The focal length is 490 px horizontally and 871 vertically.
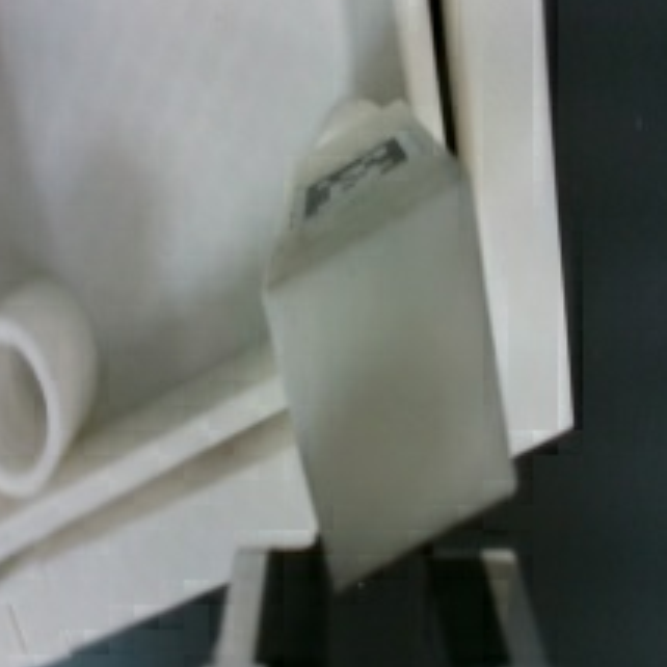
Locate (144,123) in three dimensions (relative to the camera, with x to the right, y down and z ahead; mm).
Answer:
(-61, -38, 159)

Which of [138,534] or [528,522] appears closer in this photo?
[138,534]

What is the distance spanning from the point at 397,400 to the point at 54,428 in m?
0.123

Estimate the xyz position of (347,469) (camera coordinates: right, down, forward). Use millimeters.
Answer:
(2, 12, 79)

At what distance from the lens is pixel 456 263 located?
0.072 meters

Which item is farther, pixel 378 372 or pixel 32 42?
pixel 32 42

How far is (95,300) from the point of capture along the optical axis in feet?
0.559

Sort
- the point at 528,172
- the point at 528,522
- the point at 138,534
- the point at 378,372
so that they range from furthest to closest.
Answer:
the point at 528,522 > the point at 138,534 > the point at 528,172 > the point at 378,372

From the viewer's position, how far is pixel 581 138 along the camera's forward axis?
157 millimetres

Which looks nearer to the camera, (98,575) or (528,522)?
(98,575)

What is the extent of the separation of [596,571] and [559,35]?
4.41 inches

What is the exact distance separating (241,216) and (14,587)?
0.101 m

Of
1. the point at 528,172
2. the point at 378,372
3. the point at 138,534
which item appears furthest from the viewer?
the point at 138,534

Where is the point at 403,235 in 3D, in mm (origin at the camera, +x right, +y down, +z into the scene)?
(10, -8, 72)

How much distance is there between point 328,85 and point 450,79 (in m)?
0.040

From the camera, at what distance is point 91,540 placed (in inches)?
6.14

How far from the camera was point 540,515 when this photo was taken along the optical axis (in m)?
0.183

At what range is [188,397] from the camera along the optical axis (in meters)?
0.160

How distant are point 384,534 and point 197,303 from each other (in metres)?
0.107

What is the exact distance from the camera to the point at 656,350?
0.169m

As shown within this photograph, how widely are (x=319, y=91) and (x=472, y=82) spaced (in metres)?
0.049

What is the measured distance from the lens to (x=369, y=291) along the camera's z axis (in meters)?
0.074

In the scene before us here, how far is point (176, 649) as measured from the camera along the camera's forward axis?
198mm
